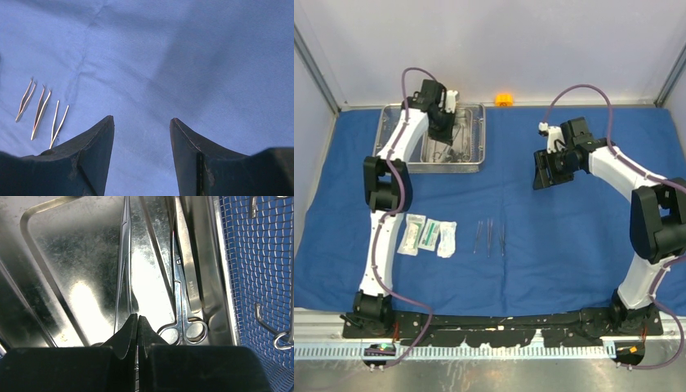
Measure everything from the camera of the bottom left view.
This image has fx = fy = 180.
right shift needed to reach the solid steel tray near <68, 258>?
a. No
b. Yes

a

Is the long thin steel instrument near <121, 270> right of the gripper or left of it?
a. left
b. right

a

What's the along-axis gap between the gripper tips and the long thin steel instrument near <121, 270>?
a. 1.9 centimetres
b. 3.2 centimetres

b

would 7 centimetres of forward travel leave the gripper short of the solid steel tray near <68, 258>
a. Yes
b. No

b

